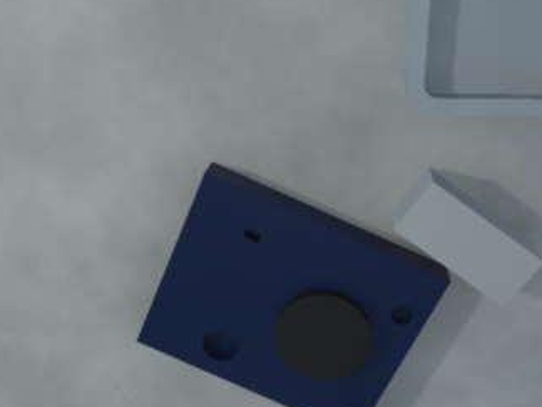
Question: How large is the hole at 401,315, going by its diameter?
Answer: 1.0 centimetres.

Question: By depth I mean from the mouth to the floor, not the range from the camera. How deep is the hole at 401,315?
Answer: 0.5 centimetres.

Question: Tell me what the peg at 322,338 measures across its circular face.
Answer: 4.5 centimetres.

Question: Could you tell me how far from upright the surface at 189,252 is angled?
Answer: 90°.

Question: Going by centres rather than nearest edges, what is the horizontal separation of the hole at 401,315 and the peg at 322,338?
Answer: 3.7 centimetres.

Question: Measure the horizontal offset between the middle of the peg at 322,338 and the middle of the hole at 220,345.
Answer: 5.1 centimetres.

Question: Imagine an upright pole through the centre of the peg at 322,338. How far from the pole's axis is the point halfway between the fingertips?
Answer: 5.9 centimetres.

